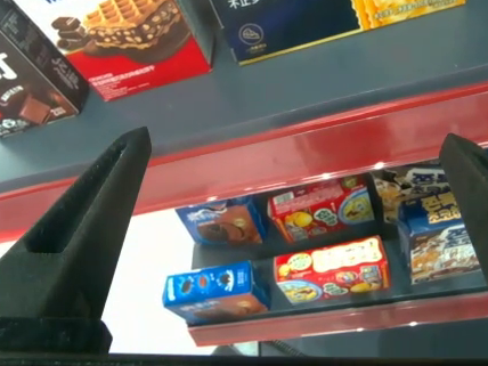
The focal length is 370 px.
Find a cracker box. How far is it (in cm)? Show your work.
Location: (340, 269)
Edge pixels: (277, 283), (387, 260)
Size in the image = √((387 - 277)² + (283 - 260)²) = 112 px
Actual size ≈ 14.4 cm
Depth = focal length · actual size / size in the image = 370 · 14.4 / 112 = 47.6 cm
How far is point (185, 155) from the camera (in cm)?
23.1
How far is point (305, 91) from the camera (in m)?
0.230
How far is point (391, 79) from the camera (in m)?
0.217
